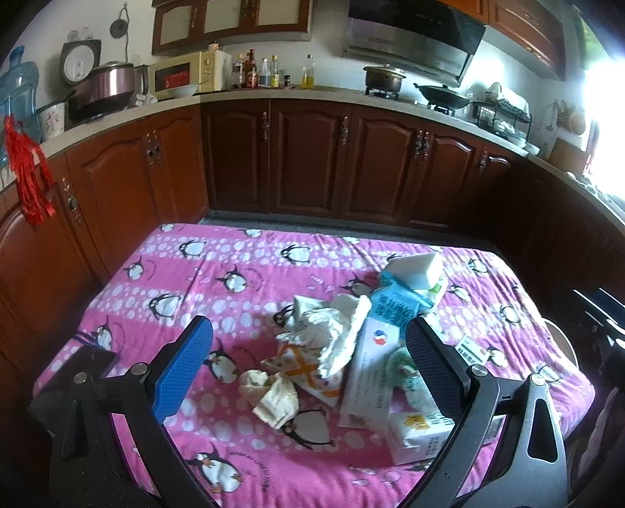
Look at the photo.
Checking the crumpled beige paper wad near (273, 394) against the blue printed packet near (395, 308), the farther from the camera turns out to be the blue printed packet.
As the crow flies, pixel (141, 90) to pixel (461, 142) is 165.9 centimeters.
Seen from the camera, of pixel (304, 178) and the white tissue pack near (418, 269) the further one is pixel (304, 178).
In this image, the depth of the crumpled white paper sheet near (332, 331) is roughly 22.9 centimeters.
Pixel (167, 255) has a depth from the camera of 38.1 centimeters.
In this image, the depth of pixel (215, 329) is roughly 28.6 centimeters.
